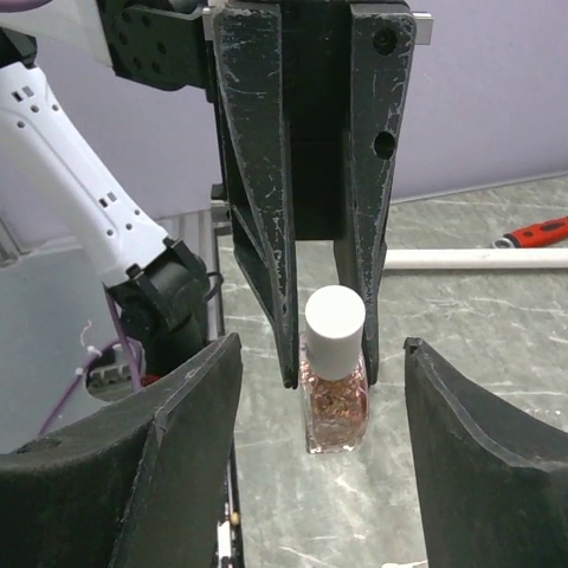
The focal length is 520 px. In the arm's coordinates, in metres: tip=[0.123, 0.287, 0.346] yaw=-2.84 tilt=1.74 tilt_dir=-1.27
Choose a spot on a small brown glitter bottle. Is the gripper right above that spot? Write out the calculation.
Small brown glitter bottle: at (331, 366)
Going straight down, the gripper lands at: (319, 346)
Gap right in the image ~ 0.003 m
Gap up in the image ~ -0.007 m
Image right, in the arm's axes = (cos(yaw), sin(yaw)) = (cos(-2.84), sin(-2.84)) = (-0.955, -0.297)
Image up, in the arm's axes = (-sin(yaw), cos(yaw)) = (0.297, -0.955)
Move = gap right * image right + gap up * image up = 0.003 * (-0.955, -0.297) + (-0.007) * (0.297, -0.955) = (-0.005, 0.006) m
Target = tip + move = (0.123, 0.287) + (-0.005, 0.006) = (0.118, 0.293) m
Distance to move = sqrt((-0.005)**2 + 0.006**2) = 0.008 m
Lined up (within 0.02 m)? 0.008 < 0.02, so yes
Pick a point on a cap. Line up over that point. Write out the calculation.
Cap: at (335, 307)
Going straight down, the gripper lands at: (319, 346)
Gap right in the image ~ 0.005 m
Gap up in the image ~ -0.004 m
Image right, in the arm's axes = (cos(yaw), sin(yaw)) = (cos(-2.84), sin(-2.84)) = (-0.955, -0.297)
Image up, in the arm's axes = (-sin(yaw), cos(yaw)) = (0.297, -0.955)
Move = gap right * image right + gap up * image up = 0.005 * (-0.955, -0.297) + (-0.004) * (0.297, -0.955) = (-0.006, 0.002) m
Target = tip + move = (0.123, 0.287) + (-0.006, 0.002) = (0.117, 0.289) m
Distance to move = sqrt((-0.006)**2 + 0.002**2) = 0.006 m
Lined up to begin with (within 0.02 m)? 0.006 < 0.02, so yes
